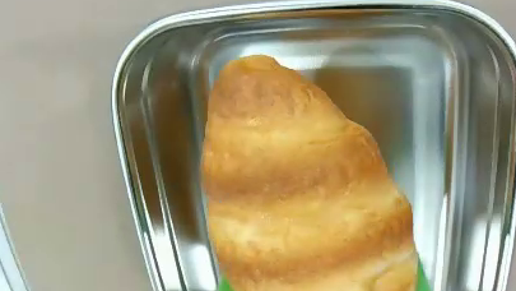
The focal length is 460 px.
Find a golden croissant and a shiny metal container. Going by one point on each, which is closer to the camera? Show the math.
Golden croissant: at (310, 244), depth ≈ 10.2 cm
Shiny metal container: at (321, 8), depth ≈ 12.2 cm
Depths: 10.2 < 12.2
Answer: golden croissant
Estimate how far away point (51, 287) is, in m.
0.24
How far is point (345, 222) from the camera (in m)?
0.10
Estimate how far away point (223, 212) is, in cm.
10.6
